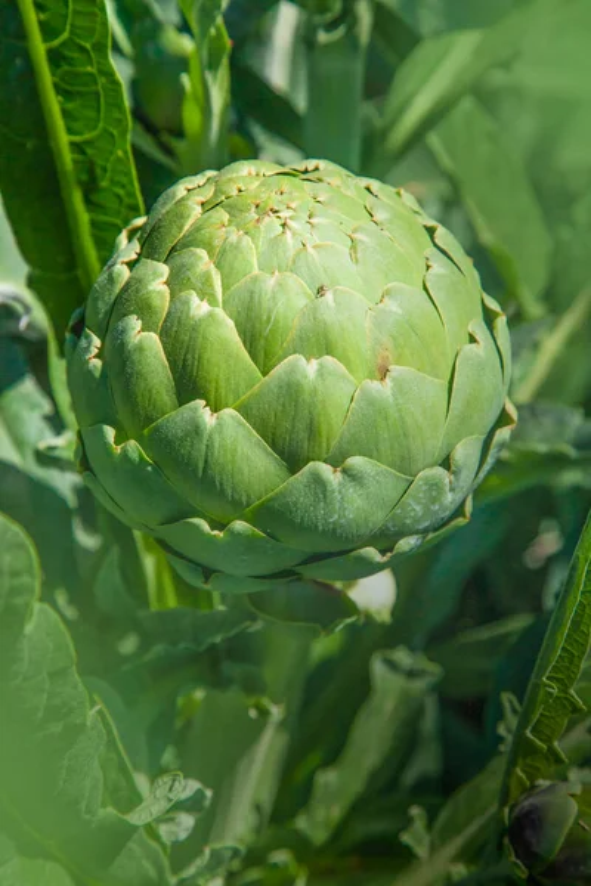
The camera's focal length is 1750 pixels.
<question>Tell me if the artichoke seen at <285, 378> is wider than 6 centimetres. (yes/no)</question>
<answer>Yes</answer>
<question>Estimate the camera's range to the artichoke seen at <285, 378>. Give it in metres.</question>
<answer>Close to 0.412 metres.</answer>
